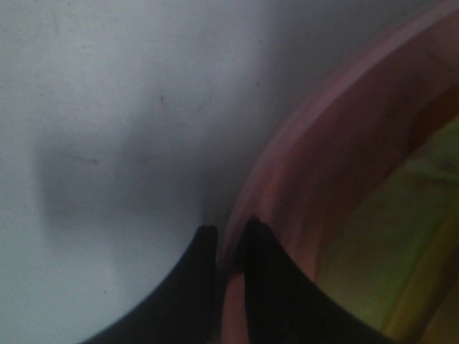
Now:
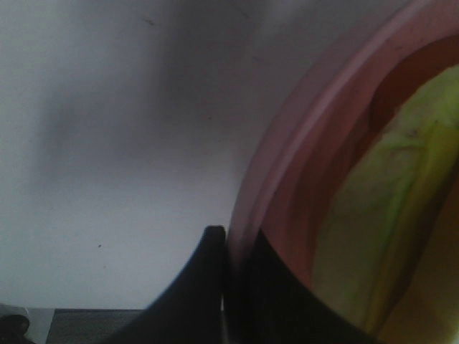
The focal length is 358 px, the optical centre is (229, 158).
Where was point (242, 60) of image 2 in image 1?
[109, 223]
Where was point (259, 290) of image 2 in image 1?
on the gripper
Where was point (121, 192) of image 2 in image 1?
out of view
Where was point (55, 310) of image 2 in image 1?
out of view
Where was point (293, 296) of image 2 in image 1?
on the gripper
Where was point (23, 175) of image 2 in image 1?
out of view
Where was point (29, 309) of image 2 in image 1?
out of view
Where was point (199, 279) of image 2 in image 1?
on the gripper
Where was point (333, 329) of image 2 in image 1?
on the gripper
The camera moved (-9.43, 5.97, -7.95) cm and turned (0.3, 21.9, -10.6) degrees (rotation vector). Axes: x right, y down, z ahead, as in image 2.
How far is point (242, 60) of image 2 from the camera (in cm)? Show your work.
In image 1: (109, 223)
Lens distortion: small
With the camera's turn undone = (109, 223) rotated by (-0.3, -21.9, 10.6) degrees = (-90, 198)
Parallax in x = -90 − 242 = -332 px
Pixels from centre = -90 − 229 = -319 px
Depth = (focal length × move right − pixels from centre × move ahead) / parallax = (358 × (-9.43) − (-319) × (-7.95)) / (-332) = (-3375.94 − 2536.05) / (-332) = -5911.99 / (-332) = 17.8 cm
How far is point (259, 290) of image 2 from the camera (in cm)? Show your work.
In image 1: it moves with the camera, so can't triangulate
Estimated depth ≈ 7.9 cm
